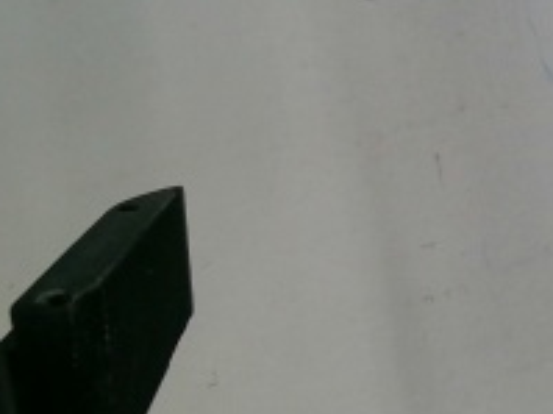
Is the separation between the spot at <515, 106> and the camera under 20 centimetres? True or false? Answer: False.
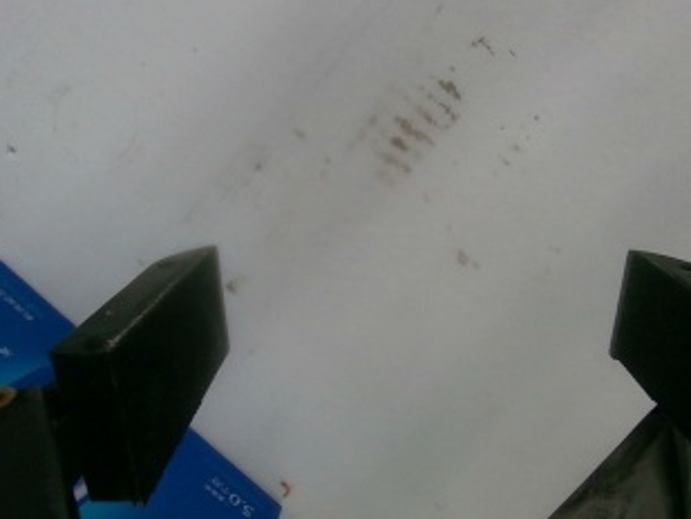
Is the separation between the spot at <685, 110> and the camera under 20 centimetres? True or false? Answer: False.
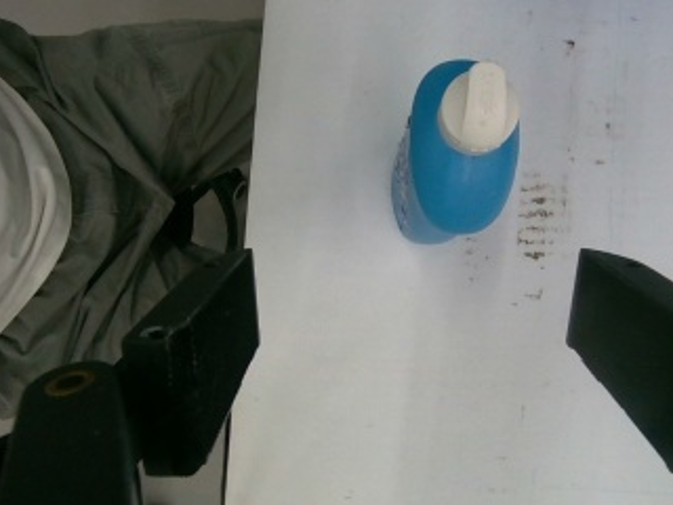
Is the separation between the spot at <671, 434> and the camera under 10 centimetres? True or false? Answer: True.
